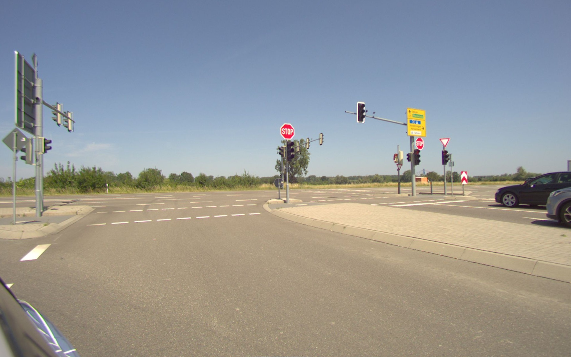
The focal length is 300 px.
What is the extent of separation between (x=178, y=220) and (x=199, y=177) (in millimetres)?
30784

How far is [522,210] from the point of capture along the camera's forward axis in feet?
33.9

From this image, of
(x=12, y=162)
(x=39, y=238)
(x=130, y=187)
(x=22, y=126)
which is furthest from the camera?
(x=130, y=187)

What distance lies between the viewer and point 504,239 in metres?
5.36

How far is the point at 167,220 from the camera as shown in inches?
420

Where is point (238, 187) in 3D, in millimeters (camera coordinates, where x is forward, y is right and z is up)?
(41224, -5875, -1382)

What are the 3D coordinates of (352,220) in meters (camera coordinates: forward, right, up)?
(8.50, 2.04, -1.18)

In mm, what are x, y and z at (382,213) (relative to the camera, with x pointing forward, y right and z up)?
(9361, 3212, -1113)

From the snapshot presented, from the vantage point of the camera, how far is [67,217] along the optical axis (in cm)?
1217

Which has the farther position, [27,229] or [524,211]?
[524,211]

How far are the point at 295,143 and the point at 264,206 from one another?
79.8 ft

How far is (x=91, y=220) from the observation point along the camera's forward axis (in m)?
11.1

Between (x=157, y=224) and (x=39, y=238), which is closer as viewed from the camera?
(x=39, y=238)

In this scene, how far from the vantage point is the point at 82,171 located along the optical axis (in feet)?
111

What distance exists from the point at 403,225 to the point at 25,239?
31.3 feet

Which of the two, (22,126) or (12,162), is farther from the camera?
(22,126)

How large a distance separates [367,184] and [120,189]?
3933cm

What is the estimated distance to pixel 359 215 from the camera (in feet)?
30.6

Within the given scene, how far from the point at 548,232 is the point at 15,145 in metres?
14.3

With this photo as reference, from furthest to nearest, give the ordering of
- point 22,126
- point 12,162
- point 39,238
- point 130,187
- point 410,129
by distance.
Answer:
point 130,187, point 410,129, point 22,126, point 12,162, point 39,238

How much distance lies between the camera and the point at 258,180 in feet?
141

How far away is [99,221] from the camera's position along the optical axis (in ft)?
35.6

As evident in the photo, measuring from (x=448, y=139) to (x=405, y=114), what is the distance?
518 cm
